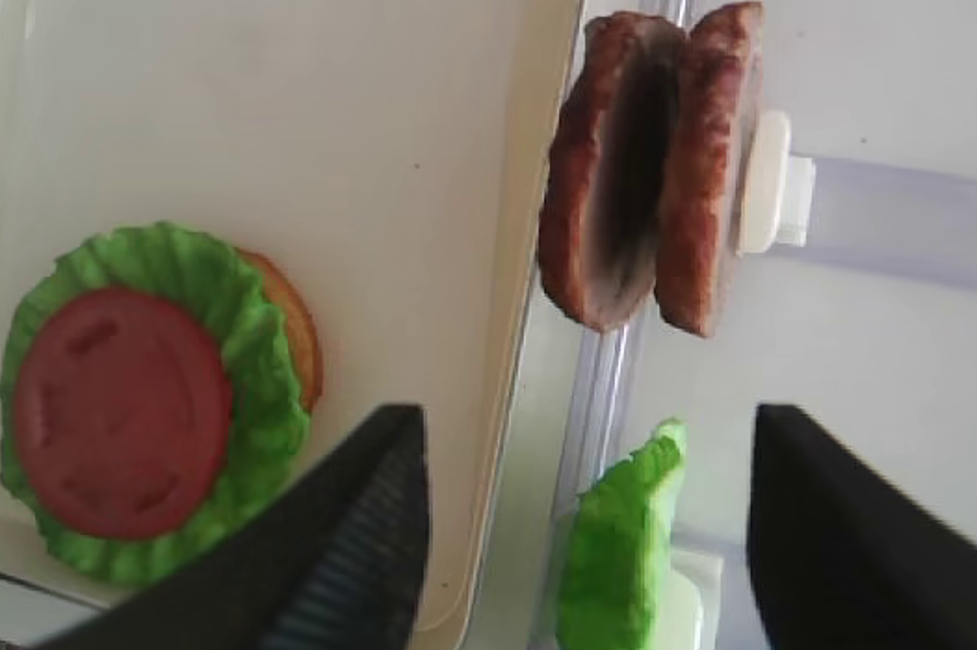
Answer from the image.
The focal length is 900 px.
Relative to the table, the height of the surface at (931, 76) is 0 mm.
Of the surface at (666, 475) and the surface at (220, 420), the surface at (220, 420) is lower.
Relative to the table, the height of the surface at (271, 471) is 20 mm.
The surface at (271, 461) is 20 mm above the table.
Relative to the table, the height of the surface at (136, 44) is 0 mm.
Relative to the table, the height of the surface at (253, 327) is 21 mm.
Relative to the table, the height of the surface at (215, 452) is 28 mm.
